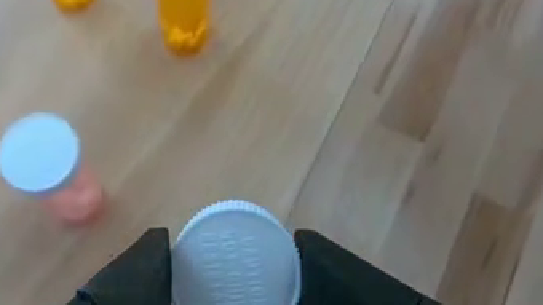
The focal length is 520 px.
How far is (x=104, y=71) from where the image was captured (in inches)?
9.08

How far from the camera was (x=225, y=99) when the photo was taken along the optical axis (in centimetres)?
23.3

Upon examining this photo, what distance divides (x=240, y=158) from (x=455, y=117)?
0.238 metres

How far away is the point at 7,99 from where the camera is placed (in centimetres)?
22.0

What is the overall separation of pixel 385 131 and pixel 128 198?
0.777 ft

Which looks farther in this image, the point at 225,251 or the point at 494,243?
the point at 494,243

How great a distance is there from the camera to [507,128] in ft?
1.347

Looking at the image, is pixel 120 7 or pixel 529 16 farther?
pixel 529 16

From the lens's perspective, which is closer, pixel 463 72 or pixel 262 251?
pixel 262 251

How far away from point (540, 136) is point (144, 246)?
1.272 ft

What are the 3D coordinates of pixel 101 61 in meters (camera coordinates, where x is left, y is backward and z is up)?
(0.079, -0.232, 0.042)

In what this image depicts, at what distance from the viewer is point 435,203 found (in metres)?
0.384

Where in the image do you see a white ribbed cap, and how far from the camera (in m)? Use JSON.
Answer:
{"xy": [235, 272], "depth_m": 0.096}

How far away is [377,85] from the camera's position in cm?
41.1

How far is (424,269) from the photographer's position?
1.207ft

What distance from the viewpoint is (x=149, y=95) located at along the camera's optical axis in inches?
9.03

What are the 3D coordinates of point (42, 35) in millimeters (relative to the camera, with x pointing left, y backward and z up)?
(108, -233, 55)

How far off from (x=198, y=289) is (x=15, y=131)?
95 mm
